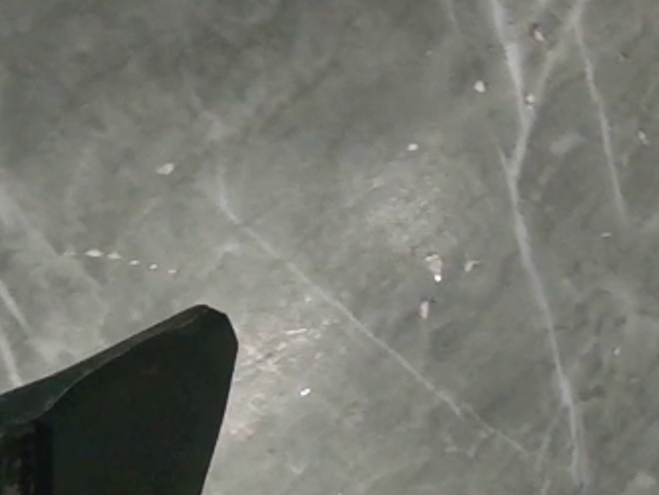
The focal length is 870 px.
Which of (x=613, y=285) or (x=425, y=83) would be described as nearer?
(x=425, y=83)

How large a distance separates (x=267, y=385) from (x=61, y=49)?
9.7cm

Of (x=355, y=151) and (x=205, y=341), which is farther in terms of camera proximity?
(x=355, y=151)

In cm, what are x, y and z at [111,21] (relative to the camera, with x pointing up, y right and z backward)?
(5.0, -4.7, -20.4)

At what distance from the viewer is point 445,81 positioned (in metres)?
0.217

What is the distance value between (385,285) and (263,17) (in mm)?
75

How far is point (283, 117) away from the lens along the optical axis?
21.6cm

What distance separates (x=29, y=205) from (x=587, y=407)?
16.2cm

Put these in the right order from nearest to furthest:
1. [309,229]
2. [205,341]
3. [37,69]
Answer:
[205,341] < [37,69] < [309,229]

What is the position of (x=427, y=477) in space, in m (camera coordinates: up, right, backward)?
(-0.068, 0.029, -0.256)

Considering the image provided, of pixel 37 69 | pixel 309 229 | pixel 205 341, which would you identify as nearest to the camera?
pixel 205 341

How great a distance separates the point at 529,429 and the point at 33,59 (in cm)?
16.5

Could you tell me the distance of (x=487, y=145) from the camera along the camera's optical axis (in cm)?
22.4

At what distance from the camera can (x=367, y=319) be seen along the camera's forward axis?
0.236 m

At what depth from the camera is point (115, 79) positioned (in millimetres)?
208

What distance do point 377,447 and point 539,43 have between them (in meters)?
0.121

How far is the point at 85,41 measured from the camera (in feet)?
0.672

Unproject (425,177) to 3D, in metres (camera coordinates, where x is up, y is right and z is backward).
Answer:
(0.018, 0.025, -0.225)

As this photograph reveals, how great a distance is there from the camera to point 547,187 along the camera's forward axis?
0.230 m

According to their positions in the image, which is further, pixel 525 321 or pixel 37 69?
pixel 525 321

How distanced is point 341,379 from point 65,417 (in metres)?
0.143

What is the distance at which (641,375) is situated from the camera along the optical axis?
255 millimetres

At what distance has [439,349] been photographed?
24.3 centimetres
